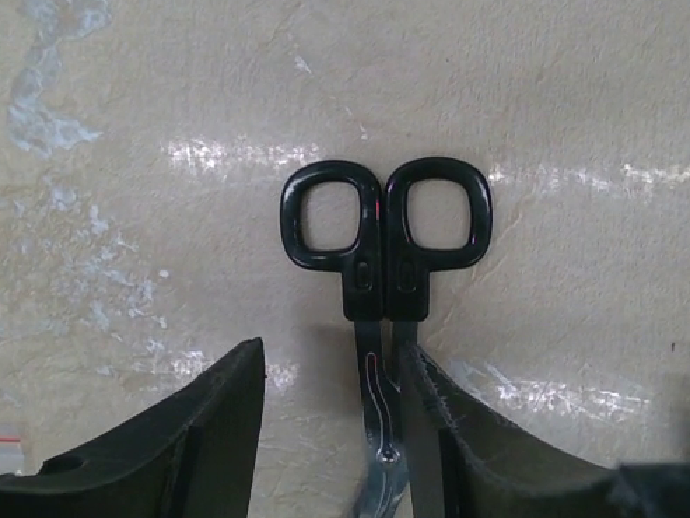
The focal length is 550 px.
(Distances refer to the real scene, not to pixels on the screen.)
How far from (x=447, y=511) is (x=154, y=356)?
5.16 inches

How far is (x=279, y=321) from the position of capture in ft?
0.56

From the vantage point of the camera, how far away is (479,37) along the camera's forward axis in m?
0.15

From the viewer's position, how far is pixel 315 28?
0.525ft

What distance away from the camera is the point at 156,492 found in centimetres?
6.8

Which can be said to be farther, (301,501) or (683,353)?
(301,501)

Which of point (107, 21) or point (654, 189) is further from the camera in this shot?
point (107, 21)

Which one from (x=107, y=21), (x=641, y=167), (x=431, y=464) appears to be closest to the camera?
(x=431, y=464)

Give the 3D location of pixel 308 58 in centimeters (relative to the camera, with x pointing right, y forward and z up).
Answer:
(-1.1, 16.1, 5.9)

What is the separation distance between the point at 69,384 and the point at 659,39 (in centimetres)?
21.1

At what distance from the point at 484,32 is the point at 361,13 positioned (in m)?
0.04

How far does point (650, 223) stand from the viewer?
15.1cm

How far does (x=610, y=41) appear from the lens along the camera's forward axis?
0.15m

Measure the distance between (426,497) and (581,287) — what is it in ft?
0.29

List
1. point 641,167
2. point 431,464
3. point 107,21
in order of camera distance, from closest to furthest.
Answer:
1. point 431,464
2. point 641,167
3. point 107,21

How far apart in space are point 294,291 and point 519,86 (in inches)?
3.52

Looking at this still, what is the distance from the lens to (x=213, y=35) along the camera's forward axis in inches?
6.51

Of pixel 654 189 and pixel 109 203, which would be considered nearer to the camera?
pixel 654 189

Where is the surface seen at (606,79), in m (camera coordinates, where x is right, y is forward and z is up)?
(0.072, 0.148, 0.050)

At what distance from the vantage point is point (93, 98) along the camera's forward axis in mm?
174

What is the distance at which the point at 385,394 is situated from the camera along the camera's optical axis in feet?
0.55

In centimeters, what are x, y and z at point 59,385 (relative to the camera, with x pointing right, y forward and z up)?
(-9.8, 18.8, -4.3)

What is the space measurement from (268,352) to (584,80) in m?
0.12
